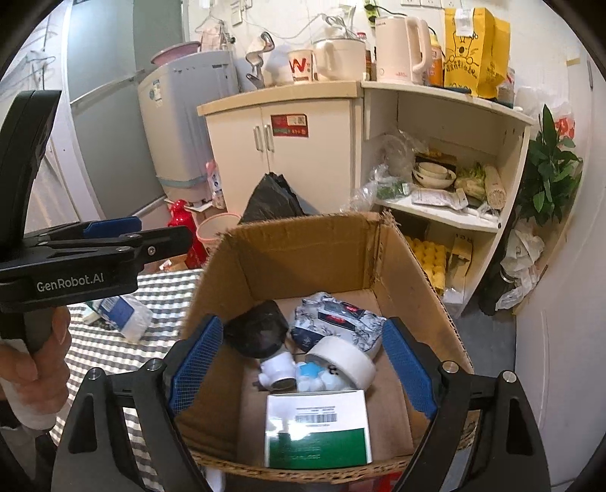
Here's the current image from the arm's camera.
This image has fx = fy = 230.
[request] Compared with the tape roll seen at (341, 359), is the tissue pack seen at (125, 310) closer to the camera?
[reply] No
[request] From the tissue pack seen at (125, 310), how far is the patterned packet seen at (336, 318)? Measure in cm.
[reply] 29.3
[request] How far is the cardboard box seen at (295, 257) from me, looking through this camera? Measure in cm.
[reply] 33.2
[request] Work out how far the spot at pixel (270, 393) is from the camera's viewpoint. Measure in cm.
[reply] 25.7
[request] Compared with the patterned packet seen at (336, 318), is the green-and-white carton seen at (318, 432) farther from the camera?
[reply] No
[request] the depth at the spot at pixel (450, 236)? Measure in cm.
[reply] 92.2
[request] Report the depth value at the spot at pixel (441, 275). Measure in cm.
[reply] 78.1
